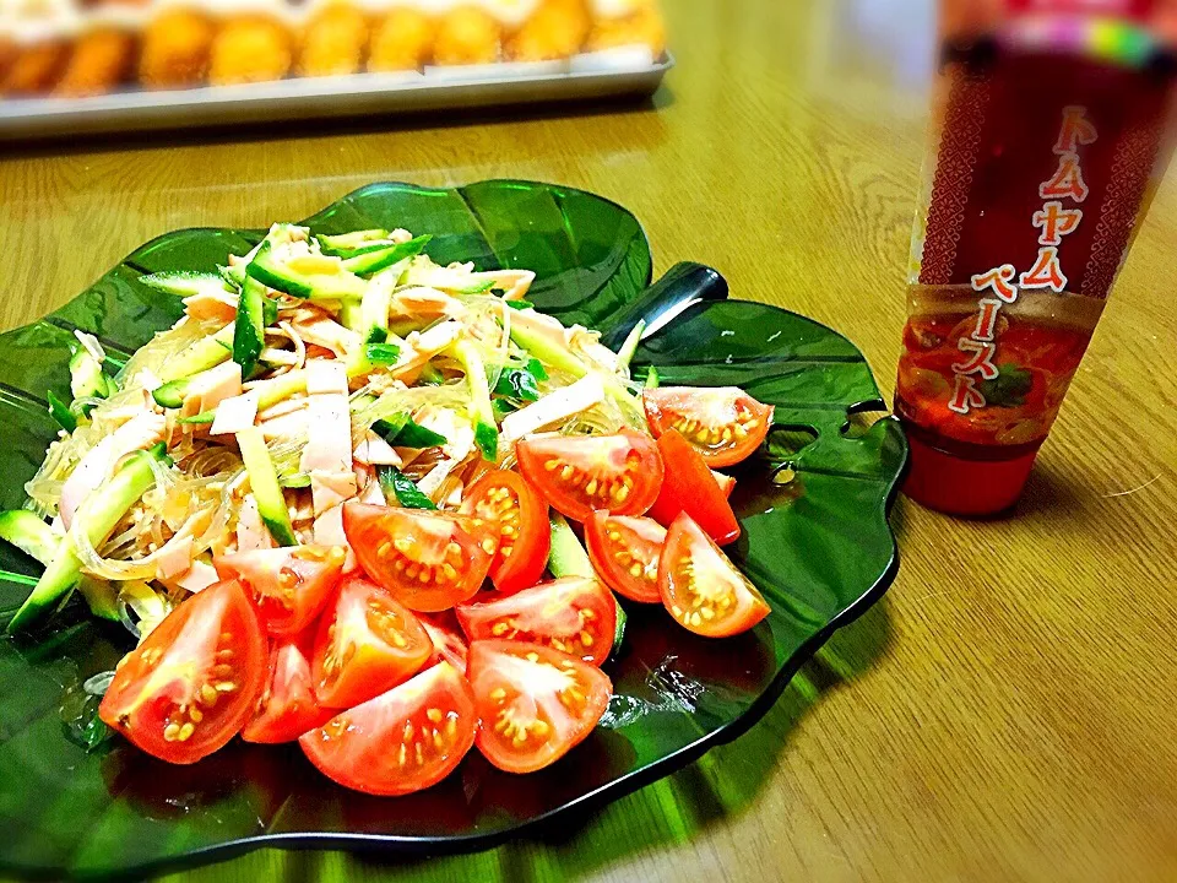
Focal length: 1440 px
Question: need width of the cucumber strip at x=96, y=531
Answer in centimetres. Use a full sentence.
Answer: The cucumber strip at x=96, y=531 measures 1.0 centimetres across.

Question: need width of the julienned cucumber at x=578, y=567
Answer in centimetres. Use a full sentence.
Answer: The julienned cucumber at x=578, y=567 measures 1.1 centimetres across.

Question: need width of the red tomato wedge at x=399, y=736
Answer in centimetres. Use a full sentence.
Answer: The red tomato wedge at x=399, y=736 measures 2.7 centimetres across.

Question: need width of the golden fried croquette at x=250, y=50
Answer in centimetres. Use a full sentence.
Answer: The golden fried croquette at x=250, y=50 measures 4.5 centimetres across.

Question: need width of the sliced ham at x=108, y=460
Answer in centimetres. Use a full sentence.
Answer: The sliced ham at x=108, y=460 measures 0.8 centimetres across.

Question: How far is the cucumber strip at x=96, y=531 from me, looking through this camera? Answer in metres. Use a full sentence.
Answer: The camera sees the cucumber strip at x=96, y=531 at a depth of 0.421 metres.

